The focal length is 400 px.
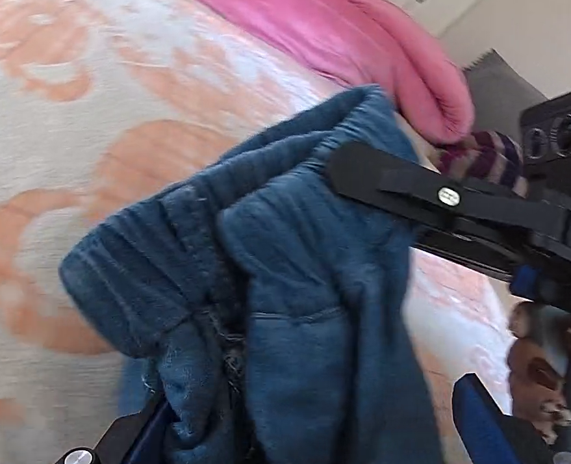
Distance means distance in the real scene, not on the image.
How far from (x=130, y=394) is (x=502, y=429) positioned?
0.488ft

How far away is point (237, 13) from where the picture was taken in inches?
30.36

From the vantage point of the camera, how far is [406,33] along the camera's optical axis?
47.74 inches

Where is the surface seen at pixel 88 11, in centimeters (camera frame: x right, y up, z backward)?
(-23.4, 26.3, -37.3)

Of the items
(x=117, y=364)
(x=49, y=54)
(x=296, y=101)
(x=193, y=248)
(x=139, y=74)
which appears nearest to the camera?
(x=193, y=248)

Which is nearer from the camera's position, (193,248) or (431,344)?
(193,248)

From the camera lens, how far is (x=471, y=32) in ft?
8.16

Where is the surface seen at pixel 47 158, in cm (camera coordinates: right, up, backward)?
(-14.8, 4.9, -21.3)

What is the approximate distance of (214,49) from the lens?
547 millimetres

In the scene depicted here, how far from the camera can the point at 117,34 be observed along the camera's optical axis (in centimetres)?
37.8

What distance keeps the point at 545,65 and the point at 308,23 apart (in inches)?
75.27

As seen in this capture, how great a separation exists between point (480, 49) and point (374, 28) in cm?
173.6

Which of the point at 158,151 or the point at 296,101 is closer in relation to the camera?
the point at 158,151

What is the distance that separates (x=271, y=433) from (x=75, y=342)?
0.349 ft

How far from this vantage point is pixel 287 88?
2.112ft

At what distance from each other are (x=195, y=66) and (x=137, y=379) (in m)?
0.40

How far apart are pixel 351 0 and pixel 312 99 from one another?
0.76 metres

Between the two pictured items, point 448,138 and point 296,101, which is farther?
point 448,138

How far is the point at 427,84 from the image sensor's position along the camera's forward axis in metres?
1.31

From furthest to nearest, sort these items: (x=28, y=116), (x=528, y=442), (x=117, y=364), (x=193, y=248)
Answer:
1. (x=28, y=116)
2. (x=117, y=364)
3. (x=193, y=248)
4. (x=528, y=442)

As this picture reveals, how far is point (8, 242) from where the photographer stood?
0.534 feet

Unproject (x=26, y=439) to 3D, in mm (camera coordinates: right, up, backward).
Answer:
(-105, -76, -115)

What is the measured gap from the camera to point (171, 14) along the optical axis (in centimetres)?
53.7
